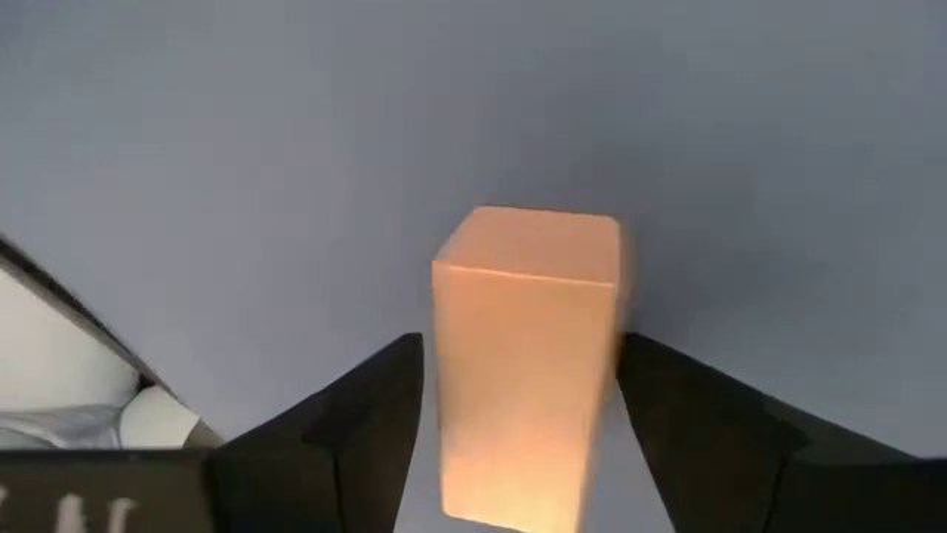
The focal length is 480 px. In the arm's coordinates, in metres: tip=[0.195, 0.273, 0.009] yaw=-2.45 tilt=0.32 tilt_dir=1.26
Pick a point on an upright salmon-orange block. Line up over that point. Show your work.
Upright salmon-orange block: pixel (528, 363)
Going straight down, the gripper lands at: (520, 349)
Error right in the picture ≈ 0.005 m
Error up in the picture ≈ 0.012 m (measured in the arm's xy plane; from this camera angle, the point appears below the landing spot)
Picture right, in the arm's axes = (cos(yaw), sin(yaw)) = (cos(-2.45), sin(-2.45)) = (-0.770, -0.638)
Picture up, in the arm's axes = (-sin(yaw), cos(yaw)) = (0.638, -0.770)
Move = error right × picture right + error up × picture up = 0.005 × (-0.770, -0.638) + 0.012 × (0.638, -0.770) = (0.004, -0.012) m
Target = tip + move = (0.195, 0.273) + (0.004, -0.012) = (0.199, 0.261) m
Length of the move = √(0.004² + (-0.012)²) = 0.013 m
Already lined up (within 0.02 m)? 0.013 < 0.02, so yes
